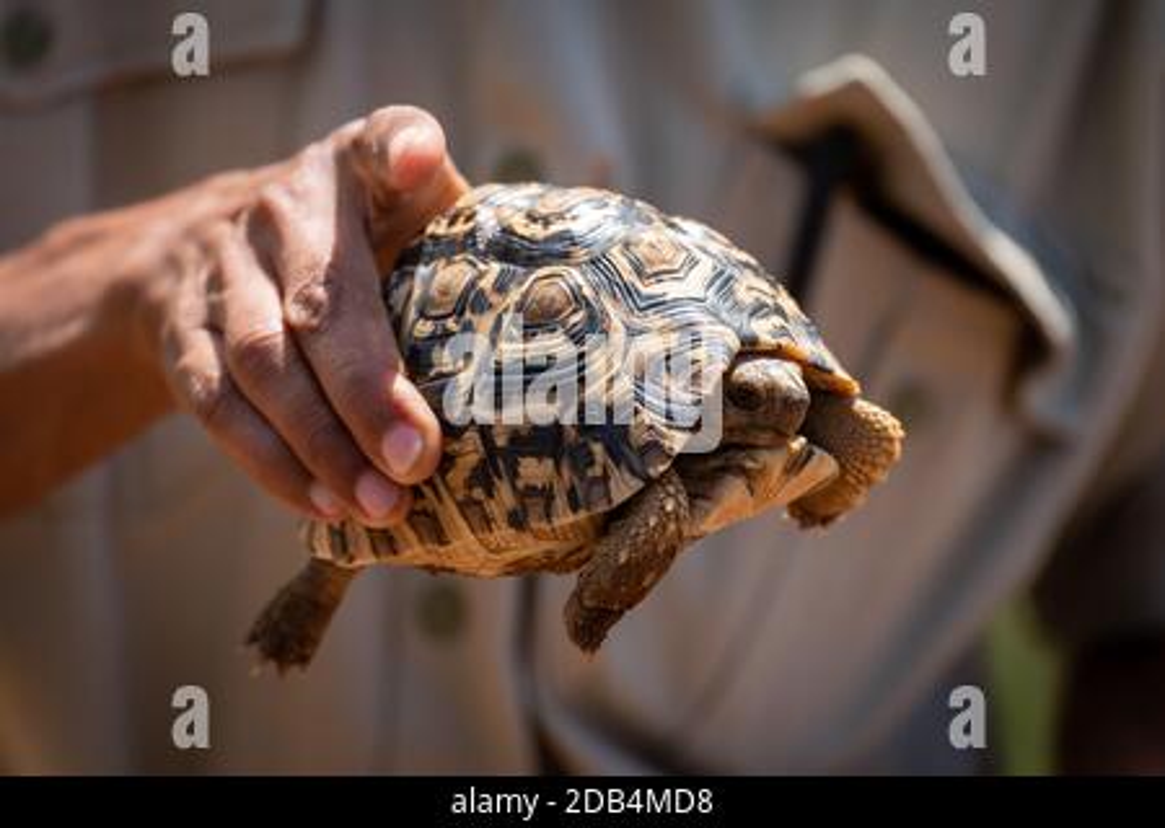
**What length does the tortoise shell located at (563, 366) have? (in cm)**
Approximately 12.8 cm.

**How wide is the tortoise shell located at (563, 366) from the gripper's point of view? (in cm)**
Around 8.4 cm across.

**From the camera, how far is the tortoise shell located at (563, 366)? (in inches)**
Roughly 23.7 in from the viewpoint.

